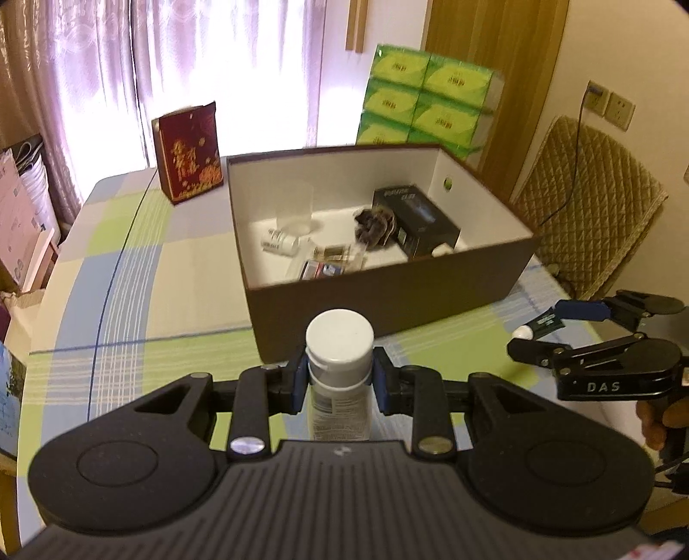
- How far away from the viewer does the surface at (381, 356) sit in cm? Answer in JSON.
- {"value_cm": 12.2}
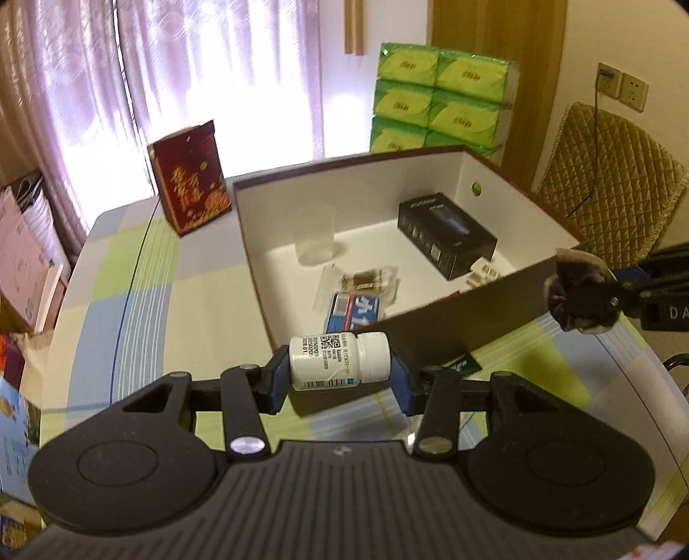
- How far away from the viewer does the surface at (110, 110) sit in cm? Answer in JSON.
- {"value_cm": 97.7}
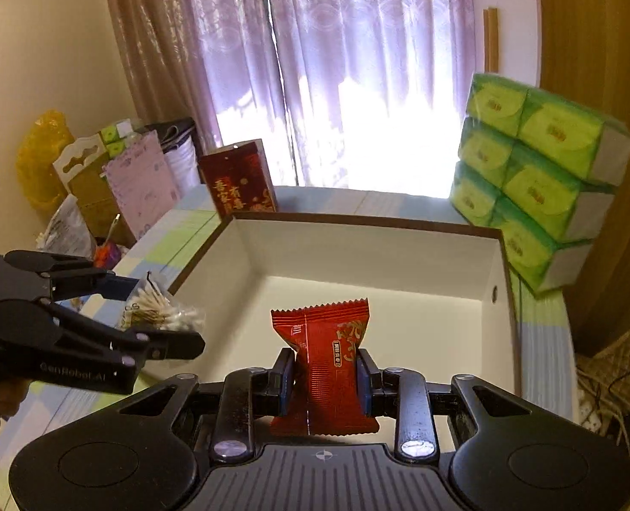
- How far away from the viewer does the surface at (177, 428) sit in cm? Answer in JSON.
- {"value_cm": 5.9}
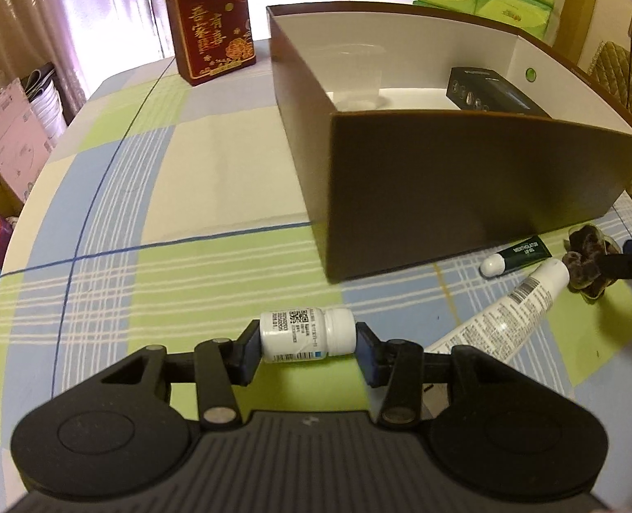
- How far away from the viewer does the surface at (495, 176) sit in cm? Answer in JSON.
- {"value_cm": 13.7}
